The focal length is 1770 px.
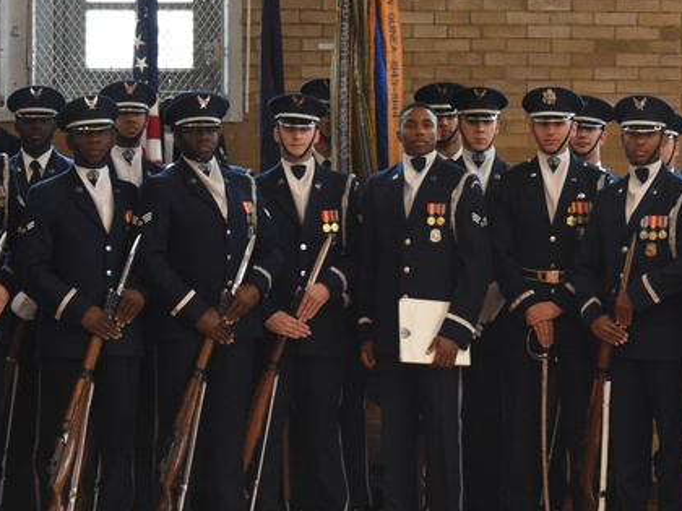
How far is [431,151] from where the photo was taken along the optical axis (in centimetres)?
667

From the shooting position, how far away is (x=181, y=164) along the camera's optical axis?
6.60m

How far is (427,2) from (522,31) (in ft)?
1.61

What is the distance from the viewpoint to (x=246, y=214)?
6.56 metres

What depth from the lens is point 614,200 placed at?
6.42 meters

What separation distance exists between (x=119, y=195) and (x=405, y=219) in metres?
1.05

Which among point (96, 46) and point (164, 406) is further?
point (96, 46)

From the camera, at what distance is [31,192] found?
21.6 feet

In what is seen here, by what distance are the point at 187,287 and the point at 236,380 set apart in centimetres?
39

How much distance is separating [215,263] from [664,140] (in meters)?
1.82

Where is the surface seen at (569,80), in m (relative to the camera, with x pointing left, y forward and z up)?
(-1.14, 8.81, 0.88)

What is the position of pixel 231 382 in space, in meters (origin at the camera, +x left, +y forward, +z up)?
(0.40, 6.54, -0.47)

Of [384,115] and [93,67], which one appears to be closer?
[384,115]

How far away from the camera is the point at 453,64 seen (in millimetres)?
8807

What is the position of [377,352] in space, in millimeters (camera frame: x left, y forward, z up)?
(-139, 6707, -369)

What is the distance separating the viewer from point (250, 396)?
6.70 meters

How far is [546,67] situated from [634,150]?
98.8 inches

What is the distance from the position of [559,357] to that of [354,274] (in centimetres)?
85

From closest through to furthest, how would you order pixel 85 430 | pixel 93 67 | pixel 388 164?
pixel 85 430
pixel 388 164
pixel 93 67

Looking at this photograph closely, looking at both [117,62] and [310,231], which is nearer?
[310,231]

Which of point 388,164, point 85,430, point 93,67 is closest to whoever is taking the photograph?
point 85,430

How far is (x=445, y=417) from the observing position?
651 cm

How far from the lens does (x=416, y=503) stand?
21.9 ft
